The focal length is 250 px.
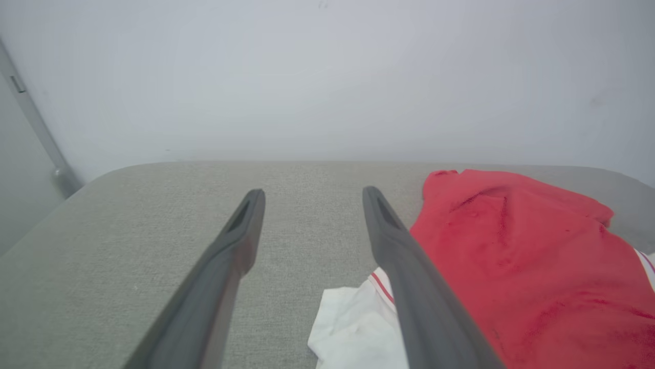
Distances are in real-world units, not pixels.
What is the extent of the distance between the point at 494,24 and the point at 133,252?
0.732m

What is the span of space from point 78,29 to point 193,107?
25.1 cm

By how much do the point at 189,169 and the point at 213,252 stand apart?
1.348 ft

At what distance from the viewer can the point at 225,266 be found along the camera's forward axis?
0.069 m

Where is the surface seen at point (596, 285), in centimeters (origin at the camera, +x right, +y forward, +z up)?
(27.9, 24.0, -11.0)

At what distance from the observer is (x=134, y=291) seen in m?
0.234

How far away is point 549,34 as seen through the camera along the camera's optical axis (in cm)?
51.9

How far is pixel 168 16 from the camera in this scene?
464 mm

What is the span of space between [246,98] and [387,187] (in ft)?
1.224

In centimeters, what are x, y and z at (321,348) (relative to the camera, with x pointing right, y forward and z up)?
(-0.3, 20.2, -13.9)

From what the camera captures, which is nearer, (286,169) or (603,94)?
(286,169)

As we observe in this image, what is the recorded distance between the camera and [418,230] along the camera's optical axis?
0.972 feet

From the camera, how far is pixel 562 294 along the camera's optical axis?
0.767 ft

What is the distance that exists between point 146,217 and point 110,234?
0.042 m

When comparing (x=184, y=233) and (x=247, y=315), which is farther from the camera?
(x=184, y=233)

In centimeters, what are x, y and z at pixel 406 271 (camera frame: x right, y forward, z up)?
(2.2, 6.7, -2.5)

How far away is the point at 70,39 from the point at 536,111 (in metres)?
1.065

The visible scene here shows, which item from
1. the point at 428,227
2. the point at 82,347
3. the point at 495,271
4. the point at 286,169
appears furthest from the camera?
the point at 286,169

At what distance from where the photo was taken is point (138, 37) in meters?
0.480

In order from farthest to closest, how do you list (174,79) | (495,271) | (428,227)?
1. (174,79)
2. (428,227)
3. (495,271)

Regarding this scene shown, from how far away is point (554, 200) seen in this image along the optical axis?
1.105ft

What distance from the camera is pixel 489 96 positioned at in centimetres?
58.9

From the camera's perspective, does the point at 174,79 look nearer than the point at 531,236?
No
